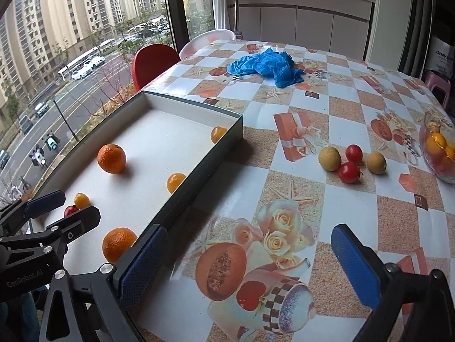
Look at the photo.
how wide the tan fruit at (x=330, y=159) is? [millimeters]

about 24 mm

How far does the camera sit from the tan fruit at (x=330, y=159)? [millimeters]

about 195 mm

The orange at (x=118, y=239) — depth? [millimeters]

about 130 mm

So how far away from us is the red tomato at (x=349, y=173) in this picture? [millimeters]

about 186 mm

